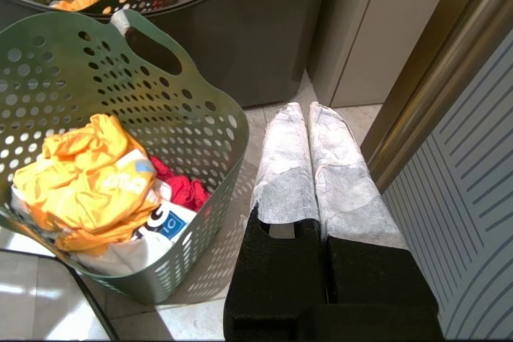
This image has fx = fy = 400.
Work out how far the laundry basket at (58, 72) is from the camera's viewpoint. approx. 64.5 cm
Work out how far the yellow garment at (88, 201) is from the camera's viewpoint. approx. 62.0 cm
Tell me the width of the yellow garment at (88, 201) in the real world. approx. 19.8 cm
